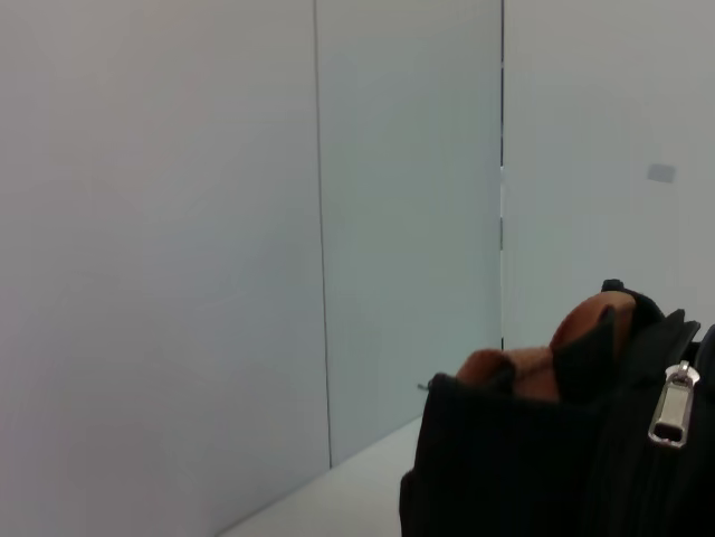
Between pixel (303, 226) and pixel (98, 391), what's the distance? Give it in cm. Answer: 21.9
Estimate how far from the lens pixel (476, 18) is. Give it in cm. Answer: 82.5
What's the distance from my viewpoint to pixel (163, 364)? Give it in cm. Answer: 48.7
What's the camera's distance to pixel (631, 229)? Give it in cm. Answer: 85.7
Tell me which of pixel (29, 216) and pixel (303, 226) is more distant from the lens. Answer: pixel (303, 226)
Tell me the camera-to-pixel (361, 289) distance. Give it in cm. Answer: 67.0
